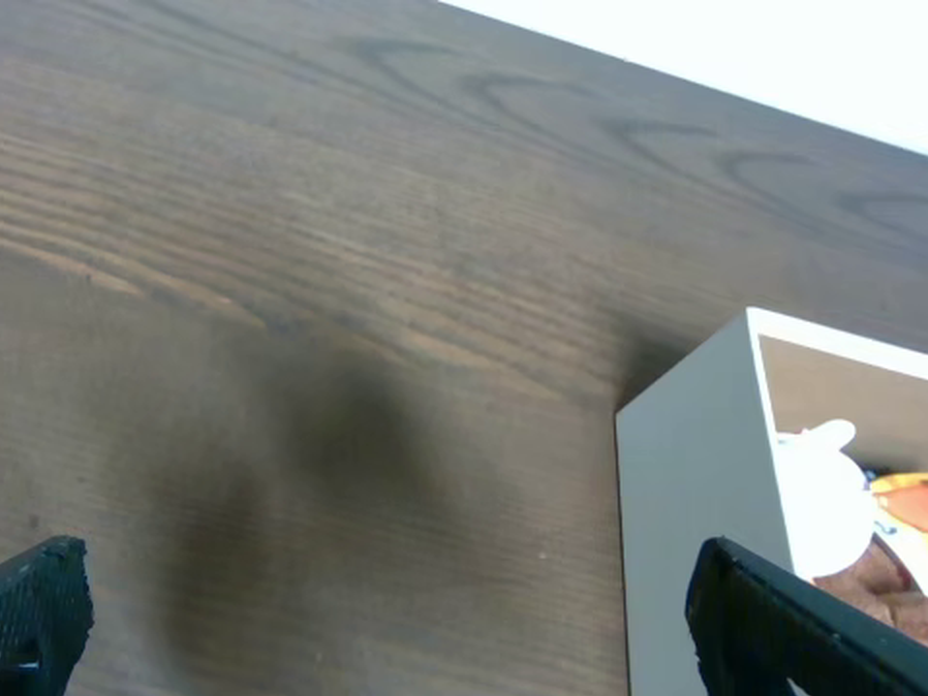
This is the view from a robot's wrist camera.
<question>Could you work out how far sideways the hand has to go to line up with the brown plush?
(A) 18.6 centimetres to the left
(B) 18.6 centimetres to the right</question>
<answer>(B) 18.6 centimetres to the right</answer>
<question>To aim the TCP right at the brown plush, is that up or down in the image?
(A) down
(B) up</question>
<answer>(A) down</answer>
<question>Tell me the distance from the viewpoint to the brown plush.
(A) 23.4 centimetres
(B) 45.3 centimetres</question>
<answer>(A) 23.4 centimetres</answer>
